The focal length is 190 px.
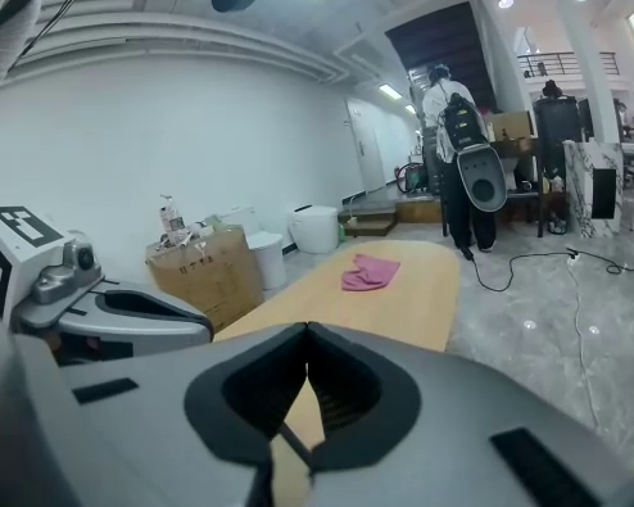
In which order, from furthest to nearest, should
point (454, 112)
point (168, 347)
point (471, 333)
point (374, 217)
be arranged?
point (374, 217)
point (454, 112)
point (471, 333)
point (168, 347)

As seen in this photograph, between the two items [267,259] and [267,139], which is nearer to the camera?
[267,259]

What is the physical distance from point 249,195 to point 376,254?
1628 mm

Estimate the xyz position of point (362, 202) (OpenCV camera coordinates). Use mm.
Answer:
(743, -820, 3027)

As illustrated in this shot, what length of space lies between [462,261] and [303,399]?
150.6 centimetres

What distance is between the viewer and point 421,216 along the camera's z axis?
226.3 cm

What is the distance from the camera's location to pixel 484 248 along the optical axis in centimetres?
130.7

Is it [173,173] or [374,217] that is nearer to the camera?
[173,173]

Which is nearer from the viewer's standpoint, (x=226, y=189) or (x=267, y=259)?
(x=267, y=259)

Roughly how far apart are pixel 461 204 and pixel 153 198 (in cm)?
250.7

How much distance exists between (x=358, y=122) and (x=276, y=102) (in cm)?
215.0

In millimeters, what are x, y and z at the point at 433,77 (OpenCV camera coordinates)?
(967, -1375, 1065)

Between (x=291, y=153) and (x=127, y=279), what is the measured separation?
224.4 cm

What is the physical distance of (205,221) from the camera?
1.159m

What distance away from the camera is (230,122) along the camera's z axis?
1.643 m

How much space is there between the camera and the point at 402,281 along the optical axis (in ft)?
1.793

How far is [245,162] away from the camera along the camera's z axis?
6.050ft

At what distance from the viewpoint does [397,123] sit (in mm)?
5102

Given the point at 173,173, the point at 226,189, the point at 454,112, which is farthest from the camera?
the point at 226,189

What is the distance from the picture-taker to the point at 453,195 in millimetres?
1327

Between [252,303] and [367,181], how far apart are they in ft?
11.521

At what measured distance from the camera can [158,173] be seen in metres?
1.256

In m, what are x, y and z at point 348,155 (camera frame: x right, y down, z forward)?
(0.590, -1.762, 3.242)
